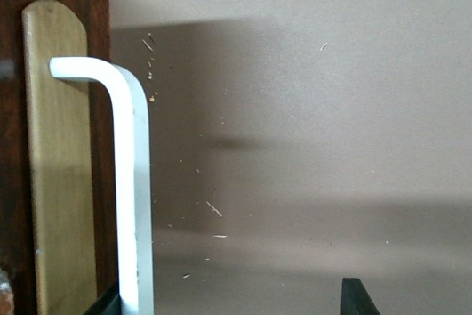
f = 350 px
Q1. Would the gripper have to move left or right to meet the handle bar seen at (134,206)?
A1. left

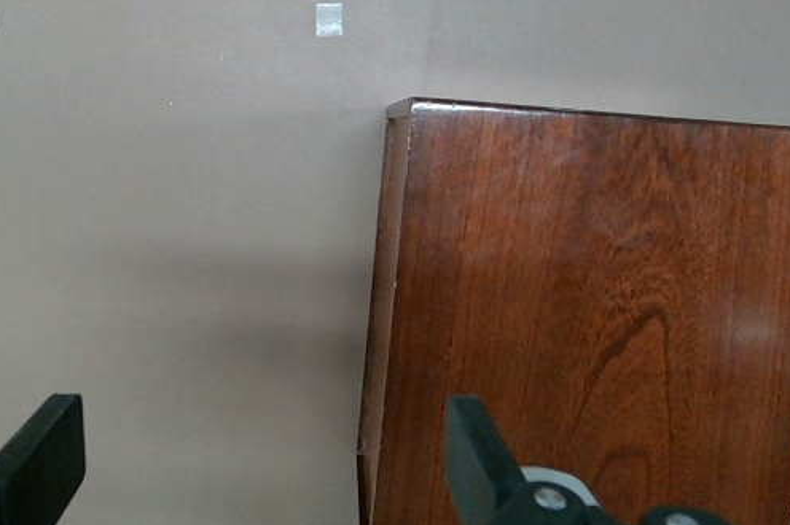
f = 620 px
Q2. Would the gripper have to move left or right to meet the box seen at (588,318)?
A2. right

